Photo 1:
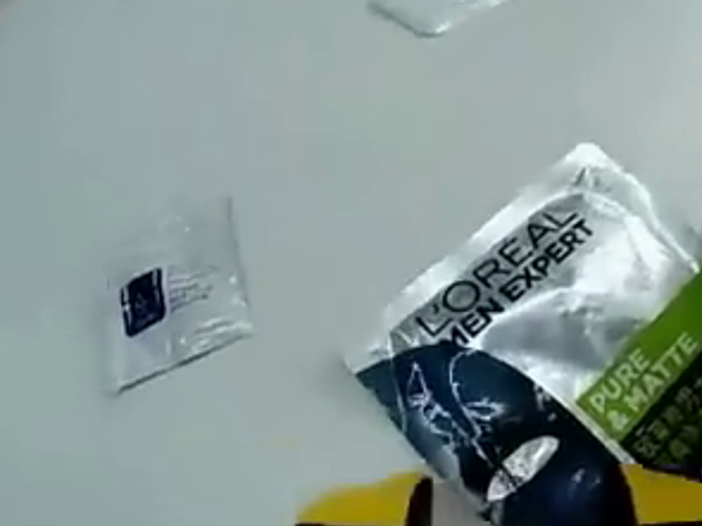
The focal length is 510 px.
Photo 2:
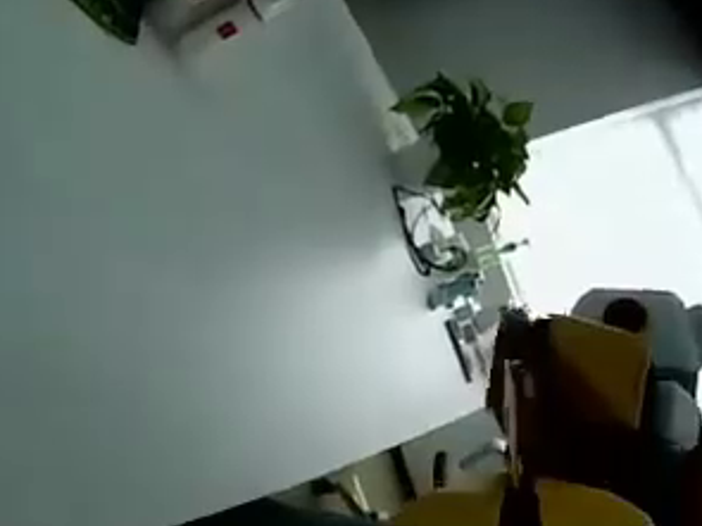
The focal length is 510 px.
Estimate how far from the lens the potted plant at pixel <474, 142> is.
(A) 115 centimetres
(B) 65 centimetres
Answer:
A
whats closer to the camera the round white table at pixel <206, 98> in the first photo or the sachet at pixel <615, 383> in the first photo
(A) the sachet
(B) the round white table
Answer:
A
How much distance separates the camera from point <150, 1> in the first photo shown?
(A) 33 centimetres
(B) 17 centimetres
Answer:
A
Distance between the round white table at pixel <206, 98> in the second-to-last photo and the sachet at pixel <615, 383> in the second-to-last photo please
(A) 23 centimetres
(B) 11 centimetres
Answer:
A
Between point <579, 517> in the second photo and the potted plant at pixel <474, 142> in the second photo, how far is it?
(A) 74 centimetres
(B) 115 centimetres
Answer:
B
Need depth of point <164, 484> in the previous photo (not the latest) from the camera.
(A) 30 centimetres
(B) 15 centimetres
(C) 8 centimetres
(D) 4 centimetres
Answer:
B
